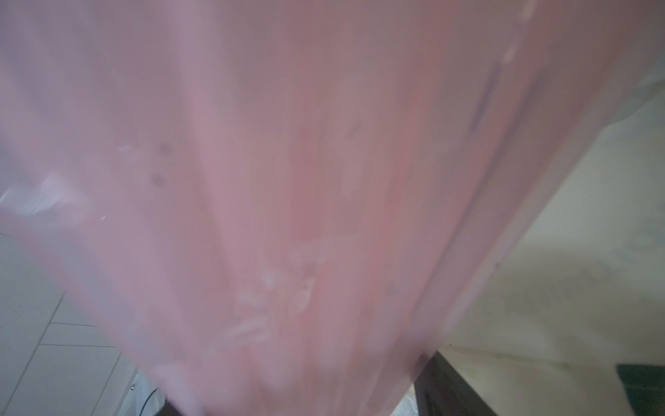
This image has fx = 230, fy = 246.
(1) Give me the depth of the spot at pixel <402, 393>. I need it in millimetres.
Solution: 81
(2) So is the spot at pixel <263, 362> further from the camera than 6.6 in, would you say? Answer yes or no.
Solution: yes
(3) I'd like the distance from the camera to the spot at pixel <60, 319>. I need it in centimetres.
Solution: 41.5
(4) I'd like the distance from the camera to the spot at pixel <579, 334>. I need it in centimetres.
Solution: 11.8
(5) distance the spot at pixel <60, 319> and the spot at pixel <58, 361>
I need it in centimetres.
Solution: 8.0
